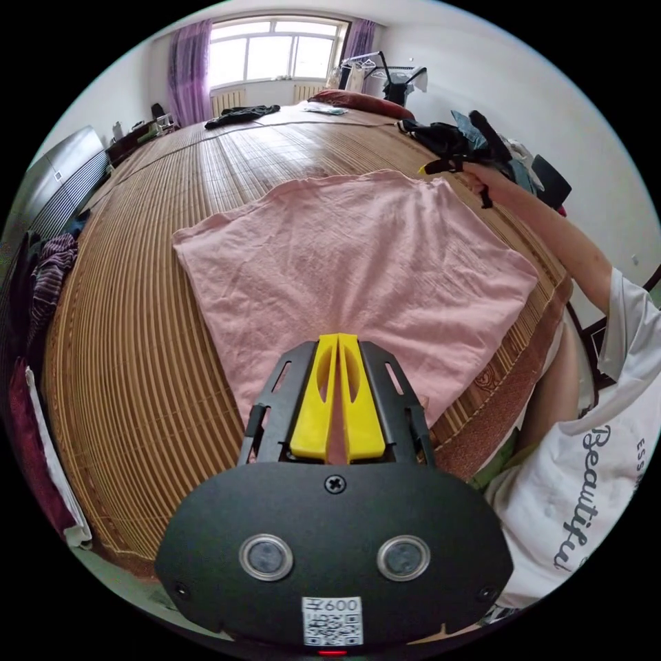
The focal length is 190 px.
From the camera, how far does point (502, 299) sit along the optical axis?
45.1cm

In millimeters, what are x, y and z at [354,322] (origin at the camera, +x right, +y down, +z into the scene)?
(38, -27, 346)

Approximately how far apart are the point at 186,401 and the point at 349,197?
64.8 cm

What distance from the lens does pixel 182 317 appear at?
0.311m

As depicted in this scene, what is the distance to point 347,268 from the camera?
392 mm

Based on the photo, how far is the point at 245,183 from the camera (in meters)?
0.492

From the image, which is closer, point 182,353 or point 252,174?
point 182,353

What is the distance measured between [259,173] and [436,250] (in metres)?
0.663

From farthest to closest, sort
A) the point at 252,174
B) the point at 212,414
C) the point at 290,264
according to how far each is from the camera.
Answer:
the point at 252,174 → the point at 290,264 → the point at 212,414

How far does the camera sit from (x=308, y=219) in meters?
0.426

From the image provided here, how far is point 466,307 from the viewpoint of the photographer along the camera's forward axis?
0.413 m

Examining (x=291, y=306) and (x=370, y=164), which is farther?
(x=370, y=164)

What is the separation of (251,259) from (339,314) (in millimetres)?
210

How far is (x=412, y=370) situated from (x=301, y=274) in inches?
11.01

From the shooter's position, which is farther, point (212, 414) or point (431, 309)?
point (431, 309)

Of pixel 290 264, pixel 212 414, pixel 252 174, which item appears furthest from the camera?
pixel 252 174

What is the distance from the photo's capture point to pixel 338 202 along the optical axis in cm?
47.9

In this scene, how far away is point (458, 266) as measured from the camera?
1.519ft

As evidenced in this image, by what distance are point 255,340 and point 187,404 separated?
168mm

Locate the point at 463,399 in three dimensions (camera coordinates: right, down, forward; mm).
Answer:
(266, 127, 331)

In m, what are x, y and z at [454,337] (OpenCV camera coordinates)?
(0.264, 0.000, 0.377)

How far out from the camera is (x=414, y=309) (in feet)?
1.261

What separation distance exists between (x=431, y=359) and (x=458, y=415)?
130mm
